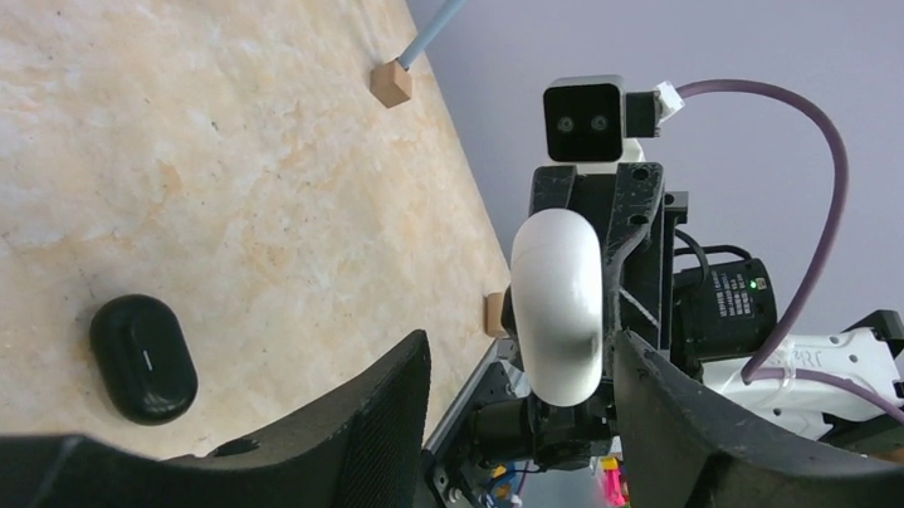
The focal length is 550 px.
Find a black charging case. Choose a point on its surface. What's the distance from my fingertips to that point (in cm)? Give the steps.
Where the fingertips would meet: pixel (523, 345), depth ≈ 14.9 cm
Black charging case: pixel (135, 331), depth ≈ 26.2 cm
Forward = object depth − fingertip depth = 26.2 − 14.9 = 11.3 cm
Right of the fingertips ≈ -18.9 cm
Down from the fingertips ≈ 0.9 cm
Distance = √(forward² + right² + down²) = √(11.3² + (-18.9)² + 0.9²) = 22.0 cm
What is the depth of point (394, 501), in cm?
10.3
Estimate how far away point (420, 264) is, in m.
0.556
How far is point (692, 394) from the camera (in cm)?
9.9
